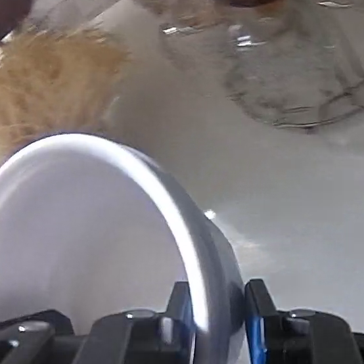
How much farther away does the point at (230,127) sit than the white bowl located at (76,243)?
a) 8.6 inches
b) 13.9 inches
=> a)
How much farther away does the point at (333,257) sit than the point at (37,270)?
a) 5.0 inches
b) 3.4 inches
c) 2.3 inches
=> a)
How much farther away does the point at (0,190) sit than the point at (176,200)?
a) 1.5 inches
b) 4.2 inches
c) 2.5 inches
=> a)
How much farther away does the point at (314,202) sit than the point at (54,248)?
a) 12.7 inches
b) 2.8 inches
c) 27.2 inches
d) 5.9 inches
=> d)
